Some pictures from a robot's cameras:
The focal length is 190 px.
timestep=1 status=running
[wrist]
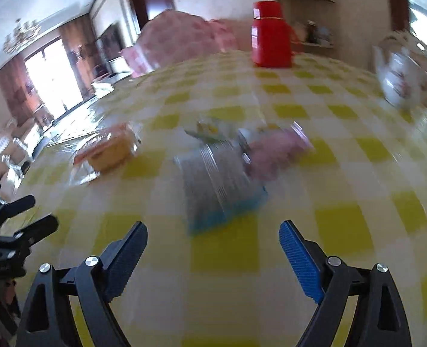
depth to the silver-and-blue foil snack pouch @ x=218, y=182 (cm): 17
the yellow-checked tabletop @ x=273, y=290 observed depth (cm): 12
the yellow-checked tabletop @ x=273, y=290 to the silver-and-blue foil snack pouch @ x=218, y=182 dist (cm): 11
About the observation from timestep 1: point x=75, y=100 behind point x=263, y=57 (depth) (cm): 317
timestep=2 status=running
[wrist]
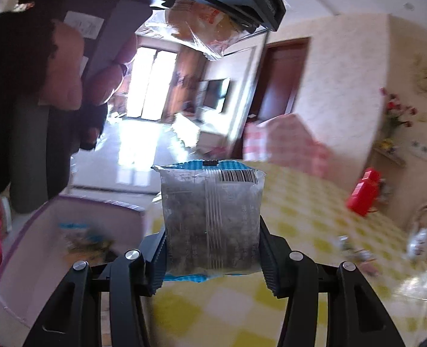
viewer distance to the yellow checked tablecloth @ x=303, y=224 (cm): 50
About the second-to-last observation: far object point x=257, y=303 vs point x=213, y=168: point x=213, y=168
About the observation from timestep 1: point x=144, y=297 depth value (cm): 12
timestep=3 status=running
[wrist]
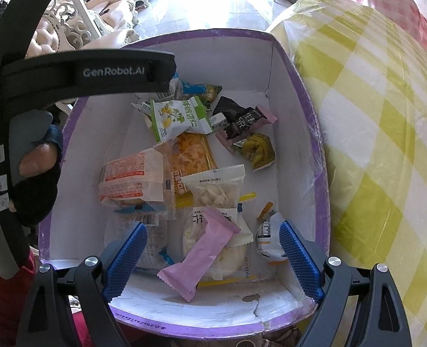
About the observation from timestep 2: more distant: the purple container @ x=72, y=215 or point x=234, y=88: point x=234, y=88
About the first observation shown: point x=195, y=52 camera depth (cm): 100
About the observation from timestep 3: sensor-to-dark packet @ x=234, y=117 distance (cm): 26
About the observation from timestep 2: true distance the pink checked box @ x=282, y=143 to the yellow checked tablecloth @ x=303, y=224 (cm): 102
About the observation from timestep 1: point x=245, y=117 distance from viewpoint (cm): 30
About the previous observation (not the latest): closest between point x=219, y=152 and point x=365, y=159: point x=365, y=159
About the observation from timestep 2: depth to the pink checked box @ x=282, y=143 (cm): 140
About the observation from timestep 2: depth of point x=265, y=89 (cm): 249
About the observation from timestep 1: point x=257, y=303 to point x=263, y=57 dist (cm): 62
